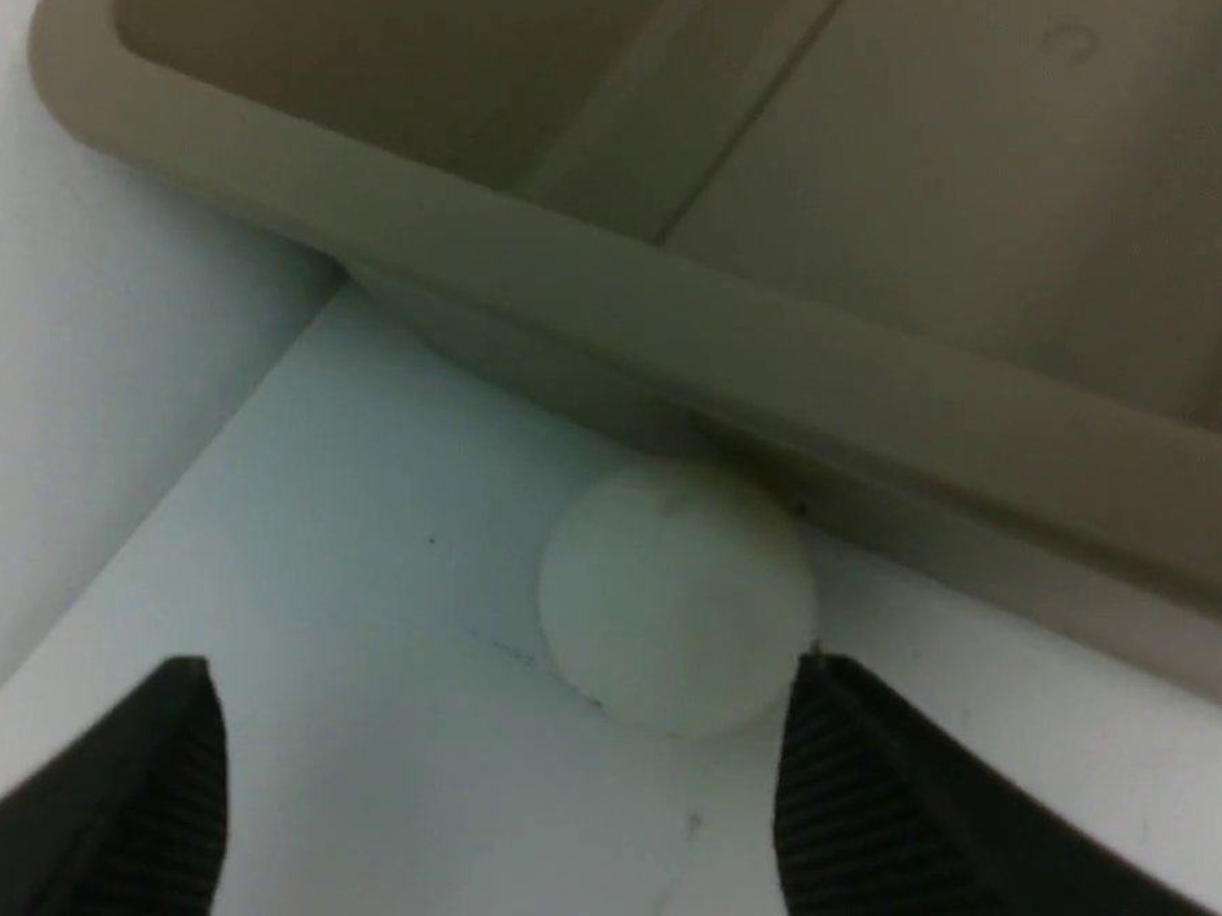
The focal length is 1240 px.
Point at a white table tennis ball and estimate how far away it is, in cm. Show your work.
Pixel: (679, 590)
Opposite edges: (613, 715), (742, 479)
Size in the image = sqrt((742 - 613)**2 + (715 - 479)**2) = 269 px
Real size ~ 4.8 cm
Distance from the camera = focal length * real size / size in the image = 1240 * 4.8 / 269 = 22.1 cm
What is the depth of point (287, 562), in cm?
24.4
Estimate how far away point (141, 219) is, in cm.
23.3
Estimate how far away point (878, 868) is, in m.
0.095
